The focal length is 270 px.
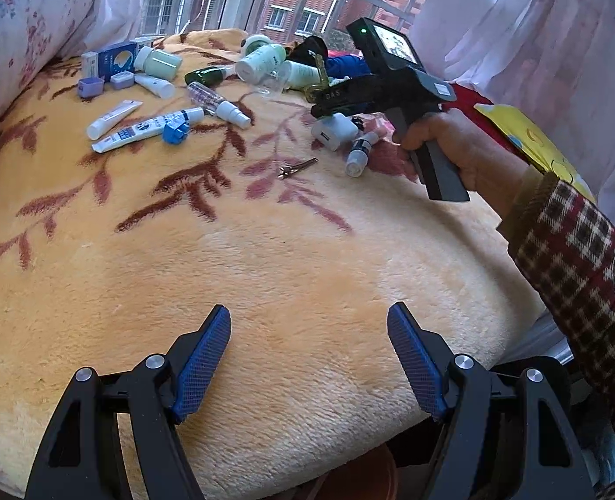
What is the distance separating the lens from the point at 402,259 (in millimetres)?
193

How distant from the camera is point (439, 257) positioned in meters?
0.208

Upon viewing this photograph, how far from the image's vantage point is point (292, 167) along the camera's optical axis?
0.253 meters

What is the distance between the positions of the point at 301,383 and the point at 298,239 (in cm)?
9.6

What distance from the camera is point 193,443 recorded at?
3.36 inches

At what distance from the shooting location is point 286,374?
11.9 centimetres

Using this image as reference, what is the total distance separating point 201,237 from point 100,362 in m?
0.098

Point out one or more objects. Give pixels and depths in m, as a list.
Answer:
- spray bottle [221,106]: 0.250 m
- orange floral blanket [265,241]: 0.173 m
- key [296,166]: 0.258 m

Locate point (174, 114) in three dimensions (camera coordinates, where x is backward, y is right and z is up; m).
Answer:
(-0.218, -0.131, 0.132)

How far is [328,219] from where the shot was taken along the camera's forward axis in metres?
0.206

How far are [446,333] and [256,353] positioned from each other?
124 millimetres

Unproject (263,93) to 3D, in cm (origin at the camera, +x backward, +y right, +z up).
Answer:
(-33.4, -6.3, 22.3)

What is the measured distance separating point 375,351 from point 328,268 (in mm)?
59

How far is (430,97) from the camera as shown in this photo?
7.57 inches

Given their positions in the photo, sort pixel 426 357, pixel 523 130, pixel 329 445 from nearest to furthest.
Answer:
pixel 426 357 < pixel 329 445 < pixel 523 130

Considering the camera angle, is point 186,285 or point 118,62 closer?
point 186,285

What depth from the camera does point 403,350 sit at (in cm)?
9.9

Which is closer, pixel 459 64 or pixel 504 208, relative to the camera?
pixel 504 208
